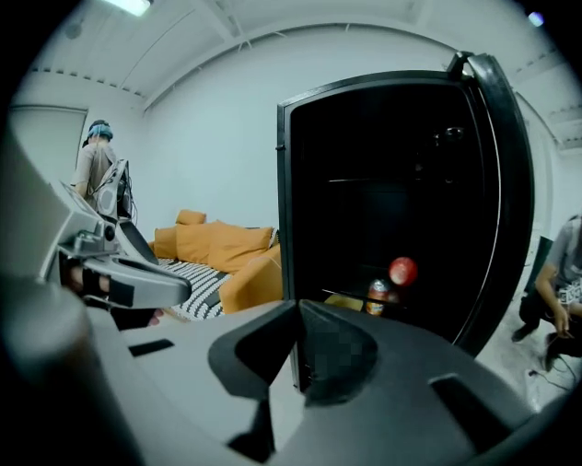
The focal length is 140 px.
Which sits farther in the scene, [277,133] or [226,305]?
[226,305]

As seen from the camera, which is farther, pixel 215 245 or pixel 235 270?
pixel 215 245

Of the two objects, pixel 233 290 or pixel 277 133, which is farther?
pixel 233 290

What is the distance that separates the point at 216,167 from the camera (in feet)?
3.560

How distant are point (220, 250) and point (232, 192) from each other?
486 mm

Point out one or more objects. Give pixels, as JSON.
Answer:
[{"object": "standing person", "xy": [94, 167]}]

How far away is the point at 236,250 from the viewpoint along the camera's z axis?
0.888 m

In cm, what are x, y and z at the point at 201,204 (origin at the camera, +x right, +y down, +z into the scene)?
(-88.6, -27.5, 122.3)

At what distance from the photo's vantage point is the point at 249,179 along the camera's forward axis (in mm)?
1029

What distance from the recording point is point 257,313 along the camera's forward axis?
82 millimetres

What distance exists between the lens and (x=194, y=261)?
106.6 cm

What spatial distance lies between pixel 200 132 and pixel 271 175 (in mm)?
966

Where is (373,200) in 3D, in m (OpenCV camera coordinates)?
(0.277, -0.110, 0.417)

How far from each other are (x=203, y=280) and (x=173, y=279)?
853mm

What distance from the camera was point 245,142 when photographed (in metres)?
0.973

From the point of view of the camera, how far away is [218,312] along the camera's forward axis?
54.6 centimetres

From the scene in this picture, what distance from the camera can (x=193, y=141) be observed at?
3.627ft

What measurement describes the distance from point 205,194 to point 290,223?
1.269 meters
